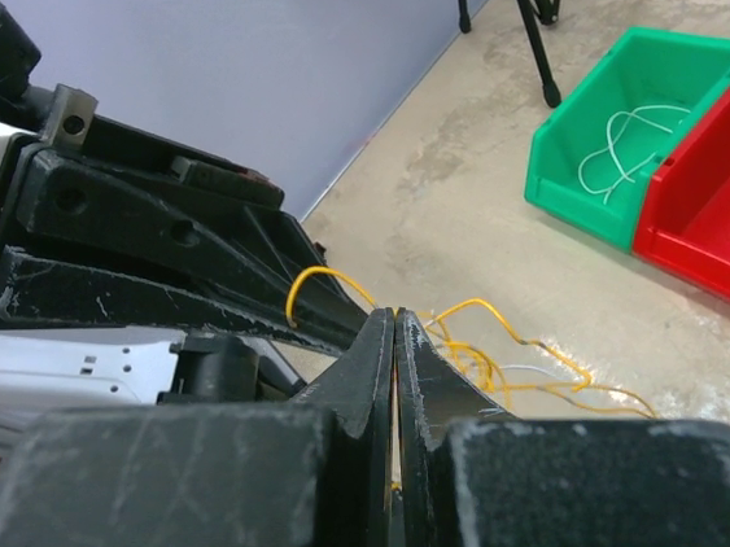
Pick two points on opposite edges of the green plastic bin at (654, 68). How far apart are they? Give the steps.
Physical span ≈ 18.5 cm
Opposite edges: (564, 219), (684, 34)
Span in pixels = √((684 - 564)² + (219 - 34)²) = 221 px
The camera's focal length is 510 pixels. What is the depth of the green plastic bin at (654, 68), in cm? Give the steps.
Depth = focal length × physical span / span in pixels = 510 × 18.5 / 221 = 42.7 cm
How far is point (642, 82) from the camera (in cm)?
48.1
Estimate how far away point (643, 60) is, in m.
0.47
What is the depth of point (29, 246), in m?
0.15
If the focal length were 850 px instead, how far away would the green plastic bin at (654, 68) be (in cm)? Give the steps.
Depth = focal length × physical span / span in pixels = 850 × 18.5 / 221 = 71.2 cm
